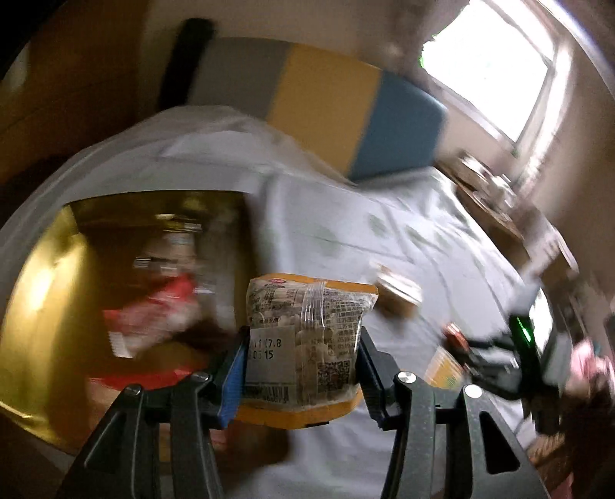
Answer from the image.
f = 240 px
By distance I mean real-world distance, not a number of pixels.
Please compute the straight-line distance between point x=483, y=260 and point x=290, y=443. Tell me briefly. The Euclidean distance from point x=483, y=260 to point x=290, y=443 measures 610mm.
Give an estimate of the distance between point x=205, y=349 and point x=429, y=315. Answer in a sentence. The actual distance between point x=205, y=349 and point x=429, y=315 is close to 292mm.
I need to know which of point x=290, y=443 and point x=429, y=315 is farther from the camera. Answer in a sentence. Depth comparison of point x=290, y=443 and point x=429, y=315: the farther is point x=429, y=315.
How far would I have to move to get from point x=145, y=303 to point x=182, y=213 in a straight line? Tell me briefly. Measured point to point, point x=145, y=303 and point x=182, y=213 are 132mm apart.
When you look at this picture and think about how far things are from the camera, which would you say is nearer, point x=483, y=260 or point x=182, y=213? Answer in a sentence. Looking at point x=483, y=260 and point x=182, y=213, what sits nearer the lens is point x=182, y=213.
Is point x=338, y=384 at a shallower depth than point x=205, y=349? Yes.
